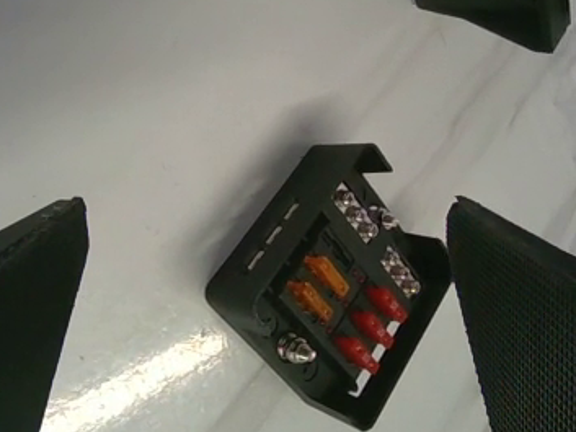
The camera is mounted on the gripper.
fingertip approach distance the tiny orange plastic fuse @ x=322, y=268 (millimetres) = 33
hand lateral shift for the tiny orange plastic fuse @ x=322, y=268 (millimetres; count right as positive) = +27
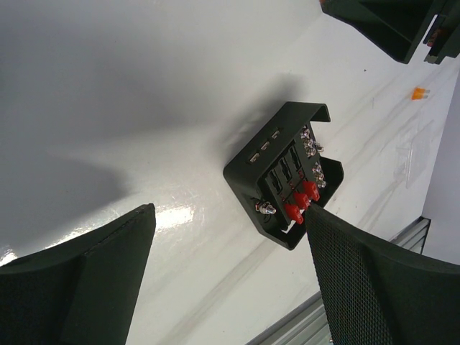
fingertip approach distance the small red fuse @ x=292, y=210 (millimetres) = 33
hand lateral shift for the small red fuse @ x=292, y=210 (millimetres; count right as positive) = +53
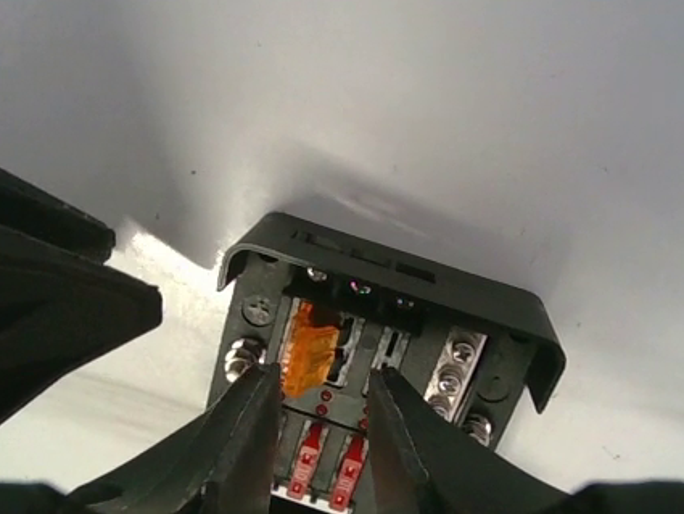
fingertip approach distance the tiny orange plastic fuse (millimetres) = 16
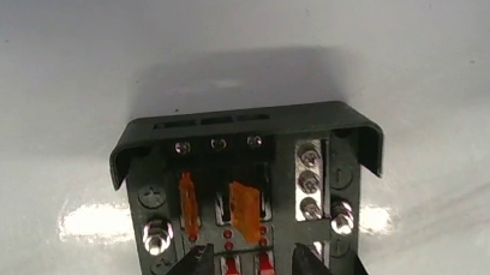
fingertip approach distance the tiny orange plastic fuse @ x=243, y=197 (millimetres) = 21
